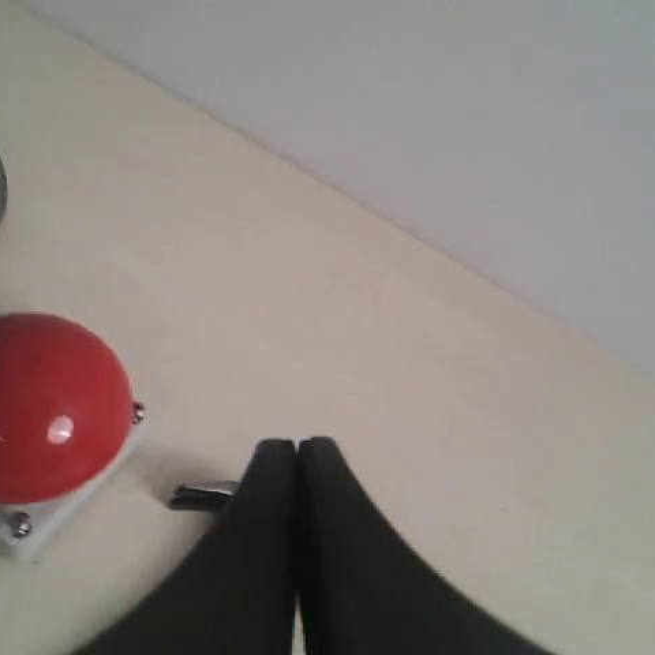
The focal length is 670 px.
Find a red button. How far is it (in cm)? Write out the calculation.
Location: (17, 415)
Edges: (18, 314), (18, 502)
Size in the image = 502 - 314 = 188 px
Real size ~ 8.0 cm
Depth = focal length * real size / size in the image = 670 * 8.0 / 188 = 28.5 cm
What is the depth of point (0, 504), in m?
0.274
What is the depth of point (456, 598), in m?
0.072
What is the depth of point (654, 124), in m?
0.421
